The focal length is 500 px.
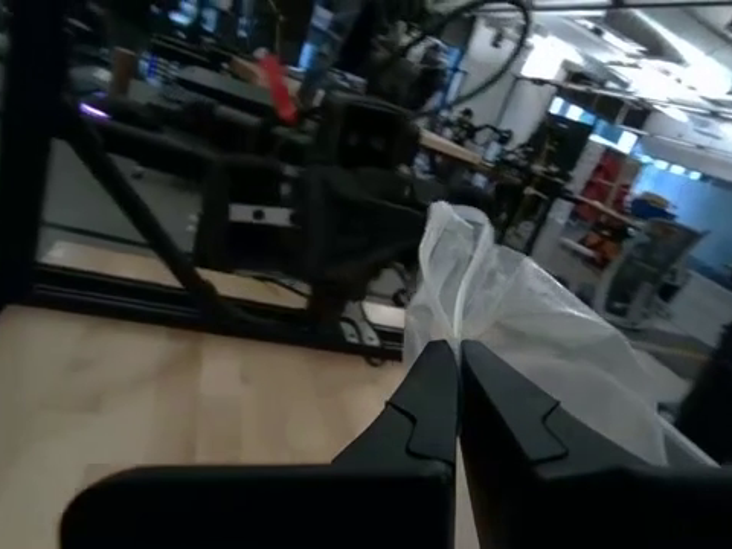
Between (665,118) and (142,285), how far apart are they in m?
6.12

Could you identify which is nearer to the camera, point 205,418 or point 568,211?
point 205,418

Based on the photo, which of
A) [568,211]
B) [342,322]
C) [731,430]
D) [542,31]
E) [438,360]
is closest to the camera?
[438,360]

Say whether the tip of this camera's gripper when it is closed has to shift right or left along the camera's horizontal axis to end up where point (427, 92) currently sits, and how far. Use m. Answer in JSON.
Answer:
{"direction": "right", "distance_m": 0.049}

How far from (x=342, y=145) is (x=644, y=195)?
5.60m

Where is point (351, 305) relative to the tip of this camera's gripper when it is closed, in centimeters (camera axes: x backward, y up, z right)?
(-68.3, -3.0, -4.1)

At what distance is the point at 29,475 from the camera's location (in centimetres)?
39.3

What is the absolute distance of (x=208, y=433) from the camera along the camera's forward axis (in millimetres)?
488

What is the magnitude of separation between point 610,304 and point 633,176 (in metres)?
3.06

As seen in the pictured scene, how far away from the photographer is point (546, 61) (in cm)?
559.2

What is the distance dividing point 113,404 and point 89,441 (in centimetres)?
5.1

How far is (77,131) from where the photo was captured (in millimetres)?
537

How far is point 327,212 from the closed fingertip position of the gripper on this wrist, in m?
0.18

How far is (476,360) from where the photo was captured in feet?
0.30

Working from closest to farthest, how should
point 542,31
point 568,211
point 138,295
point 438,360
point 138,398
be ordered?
point 438,360, point 138,398, point 138,295, point 568,211, point 542,31

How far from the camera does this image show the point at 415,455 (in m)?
0.06

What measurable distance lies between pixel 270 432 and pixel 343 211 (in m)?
0.32

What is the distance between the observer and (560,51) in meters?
5.55

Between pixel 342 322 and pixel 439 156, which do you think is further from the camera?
pixel 439 156

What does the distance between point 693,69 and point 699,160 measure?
1.01 meters

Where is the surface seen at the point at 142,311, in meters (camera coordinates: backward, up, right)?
(-0.617, -0.045, -0.266)

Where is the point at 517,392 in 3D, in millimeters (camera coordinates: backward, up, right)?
(-77, -19, 24)

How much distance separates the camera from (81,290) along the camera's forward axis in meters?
0.61

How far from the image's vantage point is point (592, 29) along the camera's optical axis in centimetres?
543.6

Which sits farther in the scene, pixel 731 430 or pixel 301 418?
pixel 731 430

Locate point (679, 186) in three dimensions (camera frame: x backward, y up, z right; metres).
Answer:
(-4.903, 0.916, 3.271)

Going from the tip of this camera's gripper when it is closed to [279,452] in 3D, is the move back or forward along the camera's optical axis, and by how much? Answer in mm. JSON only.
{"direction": "forward", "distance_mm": 388}
